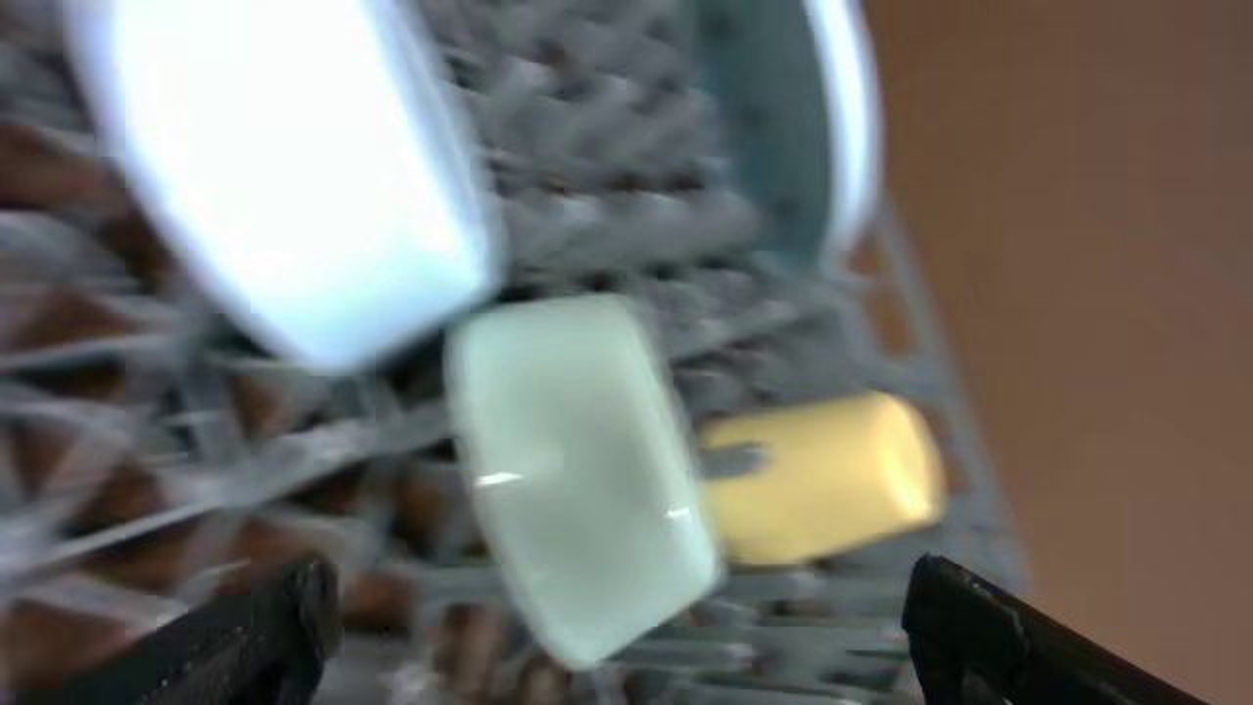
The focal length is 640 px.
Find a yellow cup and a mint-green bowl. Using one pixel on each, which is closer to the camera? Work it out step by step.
Yellow cup: at (823, 480), depth ~ 28.1 cm
Mint-green bowl: at (578, 470), depth ~ 16.0 cm
Compare the depths: 16.0 < 28.1
Closer: mint-green bowl
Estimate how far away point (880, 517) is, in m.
0.28
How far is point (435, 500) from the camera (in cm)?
24.5
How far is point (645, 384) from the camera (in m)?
0.16
